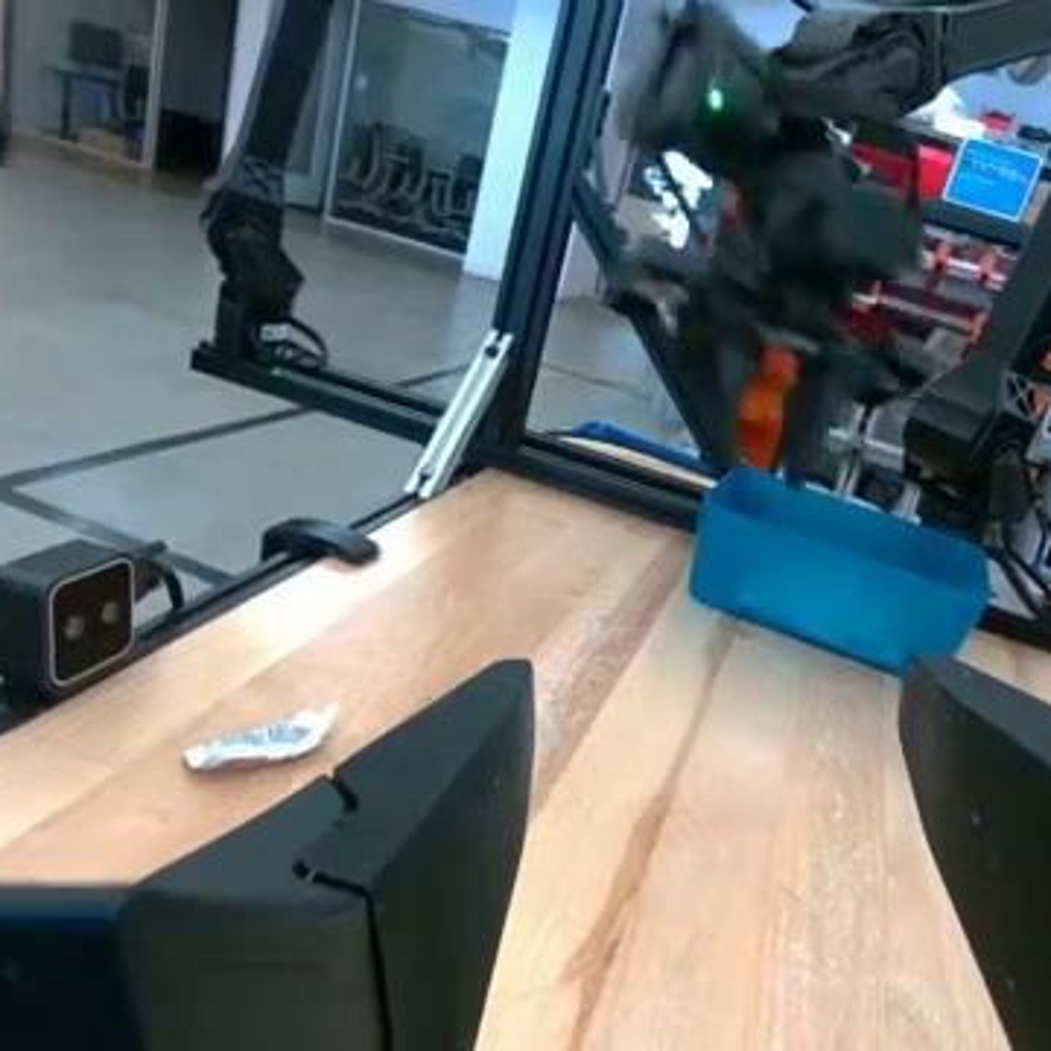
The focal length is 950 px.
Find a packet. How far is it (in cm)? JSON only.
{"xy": [258, 742], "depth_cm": 36.4}
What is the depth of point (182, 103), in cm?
522.3
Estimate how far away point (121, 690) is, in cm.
38.1
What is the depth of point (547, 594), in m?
0.571
